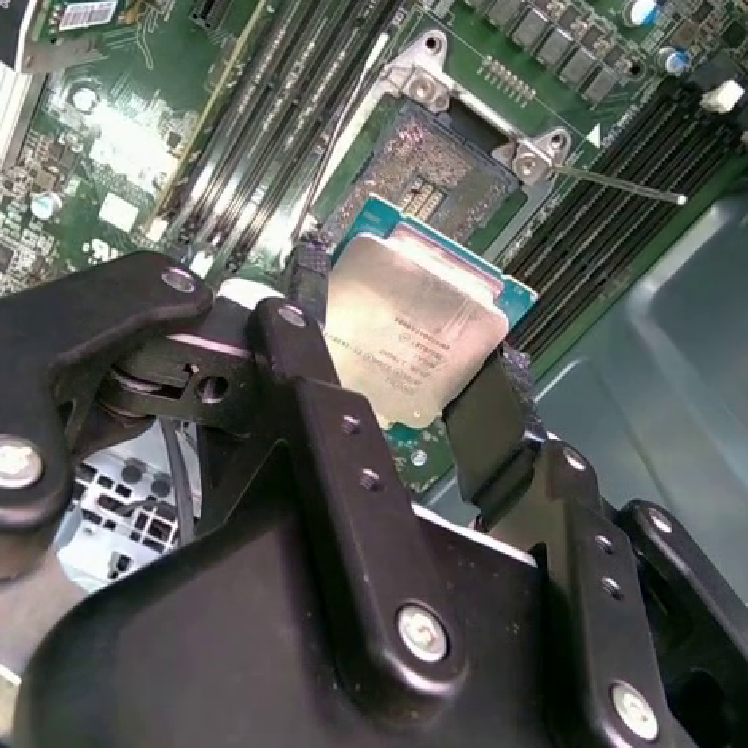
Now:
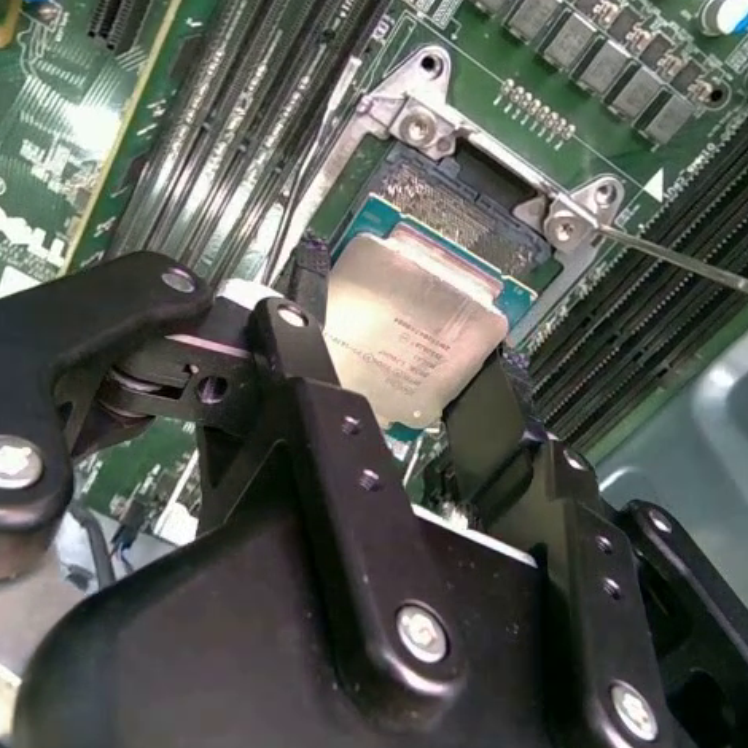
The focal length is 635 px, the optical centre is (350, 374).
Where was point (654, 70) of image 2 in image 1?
[591, 51]
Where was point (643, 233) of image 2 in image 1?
[587, 170]
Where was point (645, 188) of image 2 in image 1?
[587, 138]
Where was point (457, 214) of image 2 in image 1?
[450, 155]
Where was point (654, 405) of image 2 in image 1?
[599, 310]
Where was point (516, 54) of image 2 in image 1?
[493, 37]
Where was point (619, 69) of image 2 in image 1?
[565, 49]
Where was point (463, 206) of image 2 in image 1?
[454, 148]
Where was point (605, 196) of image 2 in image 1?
[558, 143]
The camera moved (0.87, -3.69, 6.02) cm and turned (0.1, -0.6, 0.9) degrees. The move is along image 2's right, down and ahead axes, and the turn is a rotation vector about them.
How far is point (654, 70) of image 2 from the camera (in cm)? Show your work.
In image 1: (591, 51)
Lens distortion: small
Corrected for the turn = (591, 51) rotated by (-0.1, 0.6, -0.9) degrees = (593, 47)
Parallax in x = 593 - 654 = -61 px
Pixels from centre = 593 - 350 = 243 px
Depth = (focal length * move right - pixels from centre * move ahead) / parallax = (635 * 0.87 - 243 * 6.02) / (-61) = (552.45 - 1462.86) / (-61) = -910.41 / (-61) = 14.9 cm
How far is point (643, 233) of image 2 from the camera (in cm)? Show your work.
In image 1: (587, 170)
Lens distortion: small
Corrected for the turn = (587, 170) rotated by (-0.1, 0.6, -0.9) degrees = (591, 167)
Parallax in y = 167 - 233 = -66 px
Pixels from centre = 167 - 374 = -207 px
Depth = (focal length * move down - pixels from centre * move ahead) / parallax = (635 * (-3.69) - (-207) * 6.02) / (-66) = (-2343.15 - (-1246.14)) / (-66) = -1097.01 / (-66) = 16.6 cm
